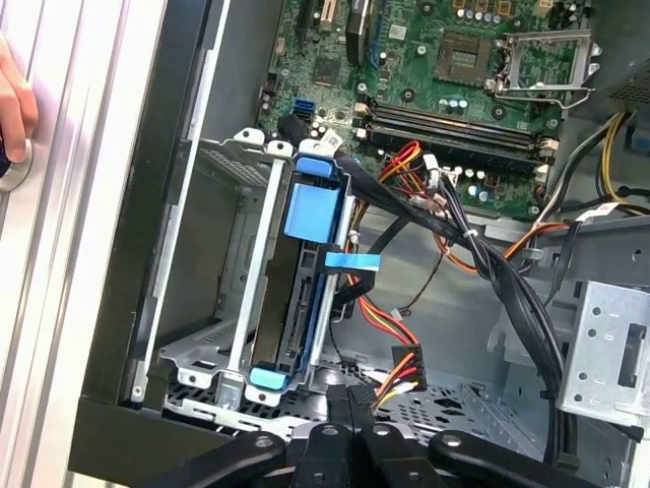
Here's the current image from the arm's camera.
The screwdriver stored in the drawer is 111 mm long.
Input: What's the spatial distance between the surface at (455, 282) and the point at pixel (295, 304)?
Output: Around 19.2 cm
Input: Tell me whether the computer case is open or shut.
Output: It is open.
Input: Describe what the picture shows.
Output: A black gripper reaches into an open computer case containing a green circuit board, bundled cables and a drive bay with blue parts, while a person's fingers show at the left edge.
Input: what depth is the point at pixel (295, 304) at
Output: Around 20.2 cm
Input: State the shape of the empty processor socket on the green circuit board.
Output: The socket is roughly square.
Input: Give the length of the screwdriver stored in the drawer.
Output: The screwdriver is 111 mm long.
